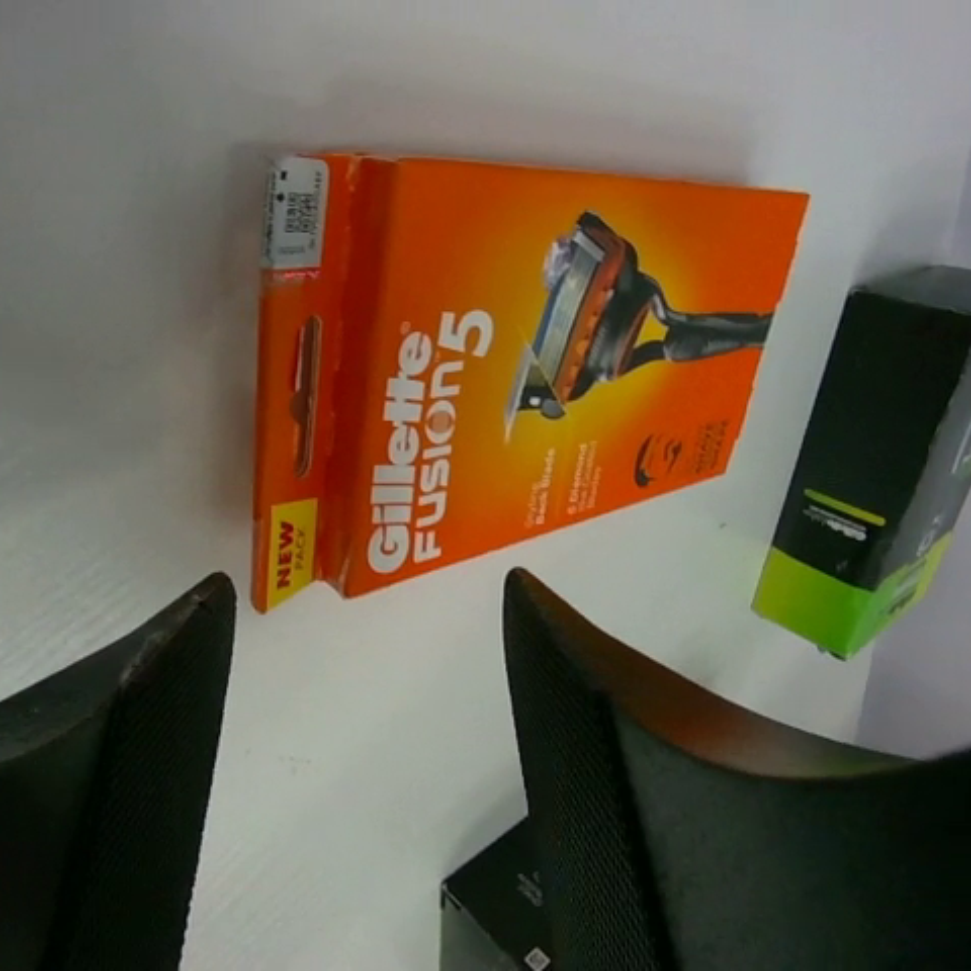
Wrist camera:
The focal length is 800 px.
Estimate the left/right move needed to align the gripper with the black box at pixel (494, 929). Answer in centimetres. No need to be exact.
=> right: 5 cm
Tell me how far into the scene the black box at pixel (494, 929) sits, measured from the camera. Answer in centimetres. No need to be exact.
=> 32 cm
